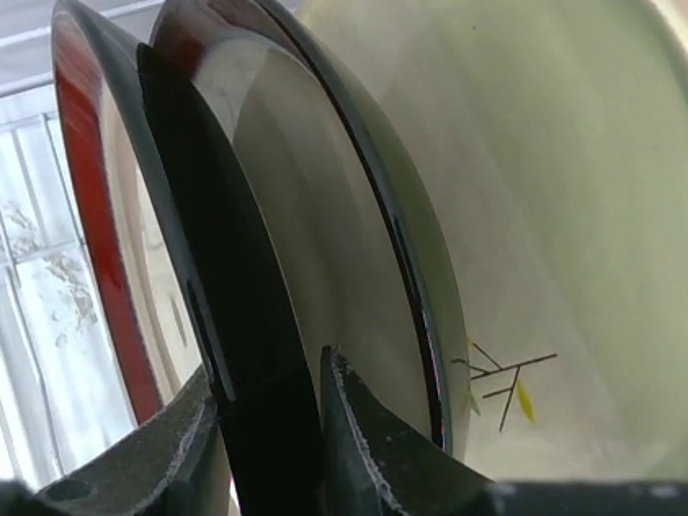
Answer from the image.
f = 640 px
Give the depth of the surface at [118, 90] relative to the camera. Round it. about 0.13 meters
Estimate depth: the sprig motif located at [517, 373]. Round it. about 0.20 meters
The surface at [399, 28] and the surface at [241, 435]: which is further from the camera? the surface at [399, 28]
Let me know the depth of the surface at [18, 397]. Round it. about 0.29 meters
